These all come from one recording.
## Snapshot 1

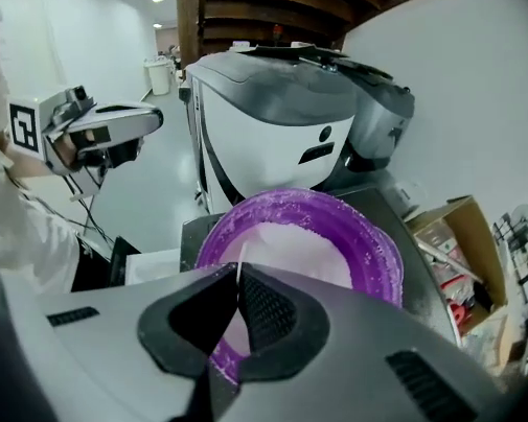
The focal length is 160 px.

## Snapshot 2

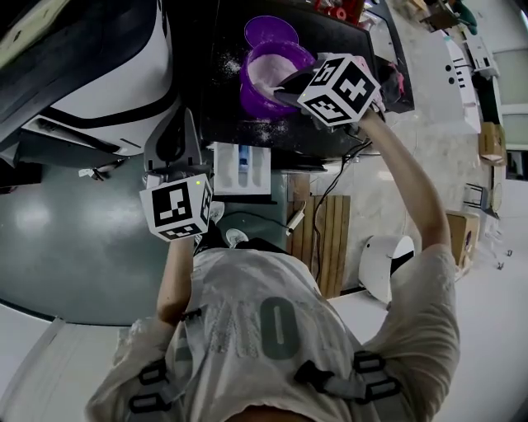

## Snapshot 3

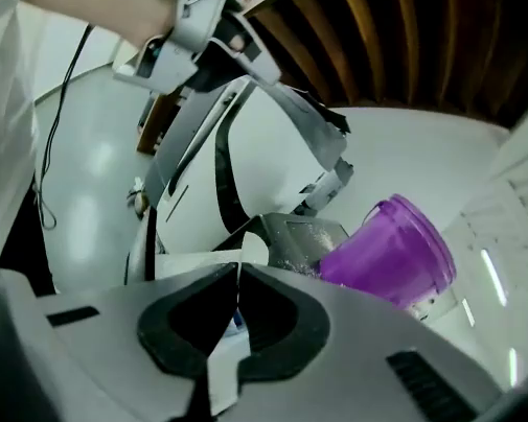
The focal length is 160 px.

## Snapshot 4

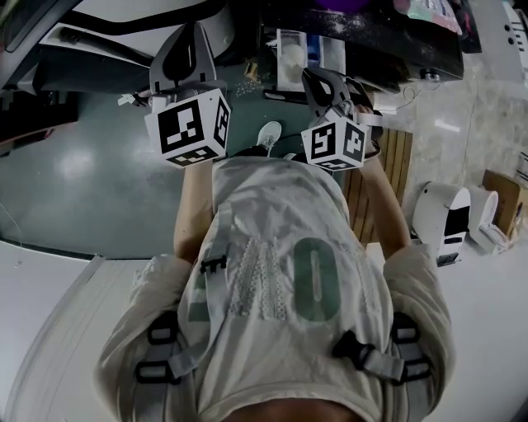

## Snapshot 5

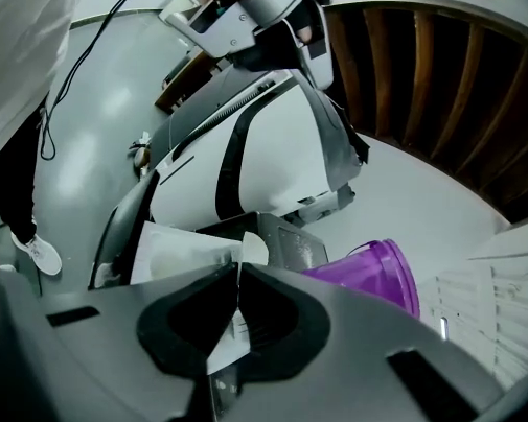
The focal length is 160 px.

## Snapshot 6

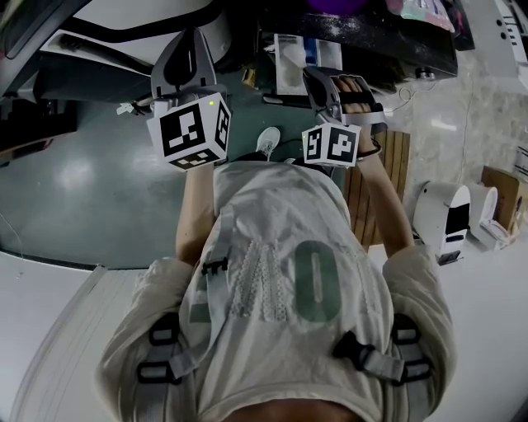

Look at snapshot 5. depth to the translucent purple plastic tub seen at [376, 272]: 190 mm
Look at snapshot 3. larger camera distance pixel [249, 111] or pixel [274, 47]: pixel [274, 47]
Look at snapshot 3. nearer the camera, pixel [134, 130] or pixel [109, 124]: pixel [109, 124]
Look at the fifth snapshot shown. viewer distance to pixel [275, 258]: 223 mm
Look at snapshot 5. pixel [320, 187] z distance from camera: 512 mm
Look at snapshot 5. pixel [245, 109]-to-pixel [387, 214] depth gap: 827 mm
